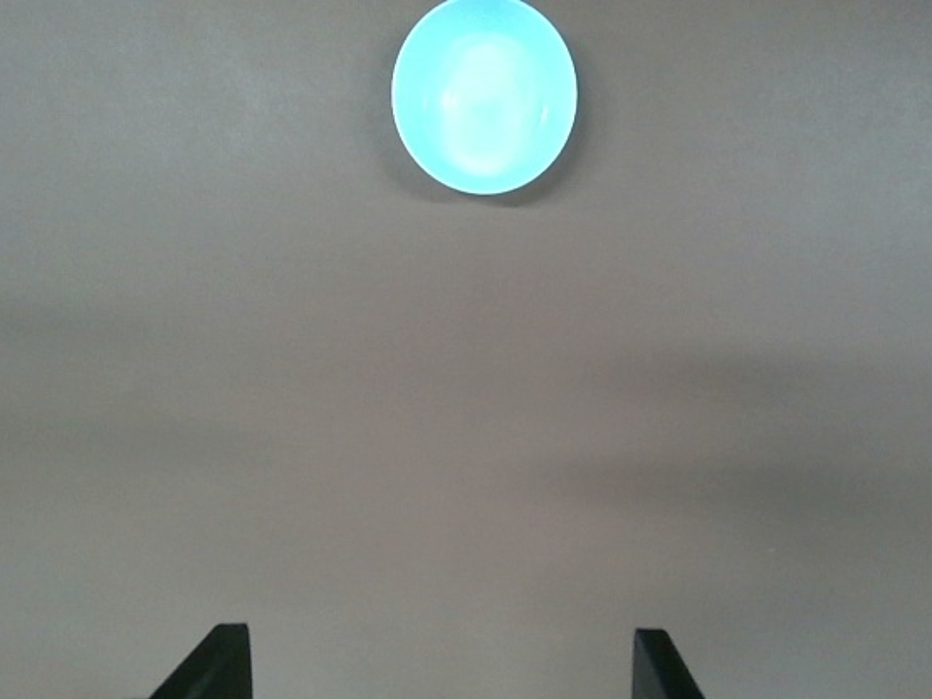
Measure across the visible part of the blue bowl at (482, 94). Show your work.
Physical size ≈ 12.3 cm
Edge pixels: (392, 98), (578, 98)
Size in the image = 578 - 392 = 186 px
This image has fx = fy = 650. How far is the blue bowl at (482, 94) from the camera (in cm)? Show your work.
Depth = focal length × physical size / size in the image = 650 × 12.3 / 186 = 43.0 cm
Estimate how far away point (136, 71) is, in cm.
45.7
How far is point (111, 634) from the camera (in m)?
0.589
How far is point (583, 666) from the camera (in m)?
0.580
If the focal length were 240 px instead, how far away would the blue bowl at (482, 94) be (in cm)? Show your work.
Depth = focal length × physical size / size in the image = 240 × 12.3 / 186 = 15.9 cm
